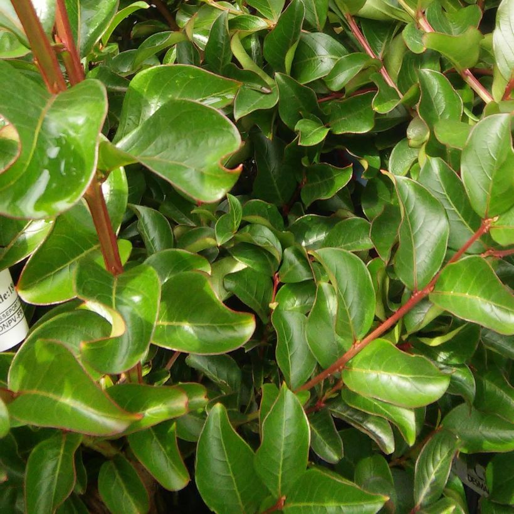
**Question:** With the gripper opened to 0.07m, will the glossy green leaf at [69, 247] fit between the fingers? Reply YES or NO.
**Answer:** YES

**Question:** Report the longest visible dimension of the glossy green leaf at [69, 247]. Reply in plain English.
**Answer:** About 0.071m, I think.

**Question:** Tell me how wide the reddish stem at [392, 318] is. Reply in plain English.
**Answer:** About 0.004m, judging by the image.

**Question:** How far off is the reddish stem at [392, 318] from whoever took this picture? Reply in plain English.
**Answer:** It's roughly 0.380m from the lens.

